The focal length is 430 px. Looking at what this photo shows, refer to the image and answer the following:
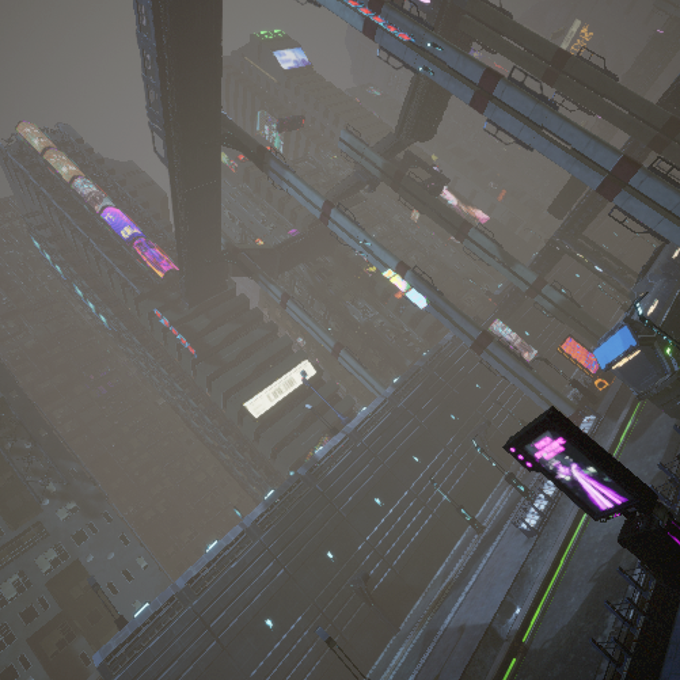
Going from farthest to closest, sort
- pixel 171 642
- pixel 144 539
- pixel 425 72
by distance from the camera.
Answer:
pixel 144 539, pixel 171 642, pixel 425 72

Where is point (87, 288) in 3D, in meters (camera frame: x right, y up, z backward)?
(-34.67, 7.07, -62.09)

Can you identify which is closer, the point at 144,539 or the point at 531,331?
the point at 531,331

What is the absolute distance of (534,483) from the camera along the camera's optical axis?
102ft

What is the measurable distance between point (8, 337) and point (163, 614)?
71.5 metres

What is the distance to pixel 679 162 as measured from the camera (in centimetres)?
2814

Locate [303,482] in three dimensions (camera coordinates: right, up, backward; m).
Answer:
(-3.05, -12.28, -37.52)

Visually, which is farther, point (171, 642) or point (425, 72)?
point (171, 642)

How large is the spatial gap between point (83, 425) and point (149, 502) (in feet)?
57.9

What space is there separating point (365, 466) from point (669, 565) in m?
29.4

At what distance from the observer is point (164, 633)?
96.5 ft

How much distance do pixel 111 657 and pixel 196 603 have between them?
548 centimetres

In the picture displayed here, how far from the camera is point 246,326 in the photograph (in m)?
60.0

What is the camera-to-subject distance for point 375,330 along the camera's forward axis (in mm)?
63055

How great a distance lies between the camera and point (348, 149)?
48.0m

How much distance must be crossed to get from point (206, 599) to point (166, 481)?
45401mm

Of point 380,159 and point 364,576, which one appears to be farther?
point 380,159

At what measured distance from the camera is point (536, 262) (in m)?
46.6

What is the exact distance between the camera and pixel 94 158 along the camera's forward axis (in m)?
71.7

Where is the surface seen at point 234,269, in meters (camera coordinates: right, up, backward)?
(-14.22, 9.54, -59.96)

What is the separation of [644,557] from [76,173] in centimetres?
8004

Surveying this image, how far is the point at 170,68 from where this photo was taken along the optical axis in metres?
35.3

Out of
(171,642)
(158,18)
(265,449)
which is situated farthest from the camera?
(265,449)
